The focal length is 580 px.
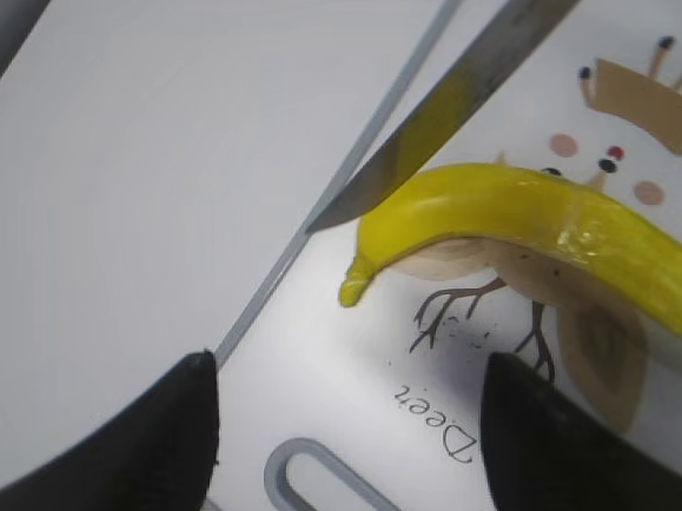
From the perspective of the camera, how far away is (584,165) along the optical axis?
27.7cm

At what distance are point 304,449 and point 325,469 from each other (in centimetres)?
1.5

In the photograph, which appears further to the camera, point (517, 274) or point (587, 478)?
point (517, 274)

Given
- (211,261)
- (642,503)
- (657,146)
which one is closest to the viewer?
(642,503)

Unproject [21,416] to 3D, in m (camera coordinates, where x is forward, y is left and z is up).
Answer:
(0.345, 0.188, -0.095)

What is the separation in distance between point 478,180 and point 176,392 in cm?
19.1

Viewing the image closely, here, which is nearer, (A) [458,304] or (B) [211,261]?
(A) [458,304]

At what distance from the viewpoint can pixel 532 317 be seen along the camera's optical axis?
278mm

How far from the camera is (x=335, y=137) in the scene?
12.17 inches

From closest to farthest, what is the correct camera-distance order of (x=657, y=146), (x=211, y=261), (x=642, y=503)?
(x=642, y=503) → (x=657, y=146) → (x=211, y=261)

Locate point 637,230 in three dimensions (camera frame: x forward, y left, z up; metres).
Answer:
(0.243, -0.124, 0.011)

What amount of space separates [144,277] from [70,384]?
0.08m

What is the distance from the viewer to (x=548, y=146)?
281 millimetres

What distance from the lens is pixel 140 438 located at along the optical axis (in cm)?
8.5

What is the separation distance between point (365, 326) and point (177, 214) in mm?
126

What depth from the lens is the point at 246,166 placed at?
1.051 feet

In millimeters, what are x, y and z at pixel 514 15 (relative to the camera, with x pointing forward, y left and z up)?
(289, -86, 119)

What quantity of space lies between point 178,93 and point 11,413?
214mm

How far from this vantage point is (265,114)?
31.9cm

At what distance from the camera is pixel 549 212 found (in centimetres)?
24.9

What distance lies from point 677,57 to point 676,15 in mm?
20

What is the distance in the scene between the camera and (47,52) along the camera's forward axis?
1.167 feet

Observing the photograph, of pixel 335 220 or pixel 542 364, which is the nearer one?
pixel 542 364
